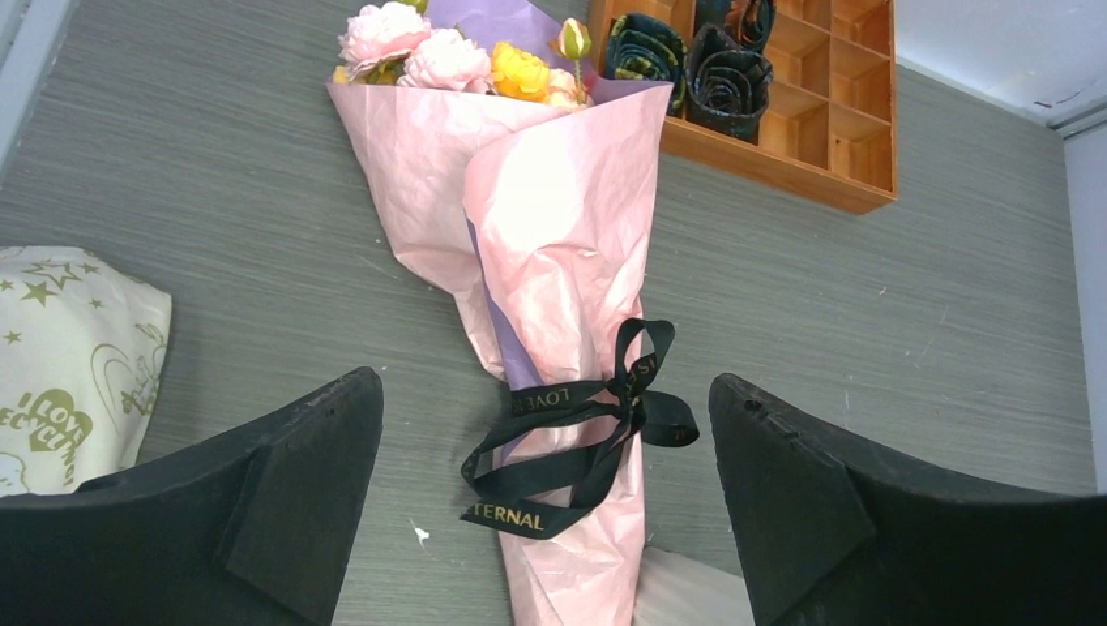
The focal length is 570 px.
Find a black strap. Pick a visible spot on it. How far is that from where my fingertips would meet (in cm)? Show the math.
Where the fingertips would meet: at (544, 384), depth ≈ 14.9 cm
Black strap: at (652, 414), depth ≈ 41.2 cm
Forward = object depth - fingertip depth = 41.2 - 14.9 = 26.3 cm
Right of the fingertips ≈ 7.5 cm
Down from the fingertips ≈ 5.3 cm
Total distance = sqrt(forward^2 + right^2 + down^2) = sqrt(26.3^2 + 7.5^2 + 5.3^2) = 27.9 cm
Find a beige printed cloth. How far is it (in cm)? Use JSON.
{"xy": [82, 316], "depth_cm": 31.2}
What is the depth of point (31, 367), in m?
0.292
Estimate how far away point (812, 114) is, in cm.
59.7
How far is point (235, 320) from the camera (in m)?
0.403
